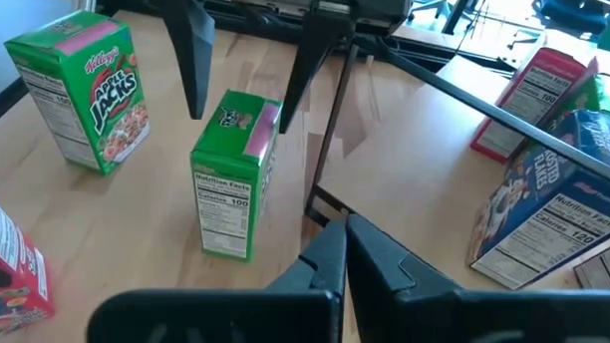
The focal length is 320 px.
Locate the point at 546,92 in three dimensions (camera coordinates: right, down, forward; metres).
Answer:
(0.228, -0.075, 0.295)

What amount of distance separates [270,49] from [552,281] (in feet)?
1.58

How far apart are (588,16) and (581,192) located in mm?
3484

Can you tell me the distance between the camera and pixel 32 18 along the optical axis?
0.46 metres

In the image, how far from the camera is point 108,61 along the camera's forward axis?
26.3cm

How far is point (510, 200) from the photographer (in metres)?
0.24

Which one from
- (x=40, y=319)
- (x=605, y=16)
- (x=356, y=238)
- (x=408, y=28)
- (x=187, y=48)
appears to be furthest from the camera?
(x=605, y=16)

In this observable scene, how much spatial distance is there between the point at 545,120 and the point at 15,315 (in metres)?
0.45

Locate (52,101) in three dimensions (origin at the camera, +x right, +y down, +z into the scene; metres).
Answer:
(-0.194, -0.054, 0.252)

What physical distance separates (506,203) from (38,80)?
0.36m

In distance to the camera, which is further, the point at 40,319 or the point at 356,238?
the point at 40,319

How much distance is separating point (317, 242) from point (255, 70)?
1.428ft

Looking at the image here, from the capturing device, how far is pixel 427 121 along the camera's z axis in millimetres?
387

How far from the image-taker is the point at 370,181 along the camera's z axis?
1.001ft

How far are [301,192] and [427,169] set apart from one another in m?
0.13

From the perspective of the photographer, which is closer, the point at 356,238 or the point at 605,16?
the point at 356,238

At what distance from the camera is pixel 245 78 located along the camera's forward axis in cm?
45.8

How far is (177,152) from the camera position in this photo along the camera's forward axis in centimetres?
34.7

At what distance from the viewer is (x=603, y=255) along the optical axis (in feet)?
0.98

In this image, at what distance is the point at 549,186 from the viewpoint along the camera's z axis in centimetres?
19.3

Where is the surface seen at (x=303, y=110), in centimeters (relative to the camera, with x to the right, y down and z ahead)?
(-0.2, -8.2, 43.3)

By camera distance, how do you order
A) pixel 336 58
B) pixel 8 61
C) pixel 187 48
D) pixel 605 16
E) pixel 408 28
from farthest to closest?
pixel 605 16
pixel 408 28
pixel 336 58
pixel 8 61
pixel 187 48
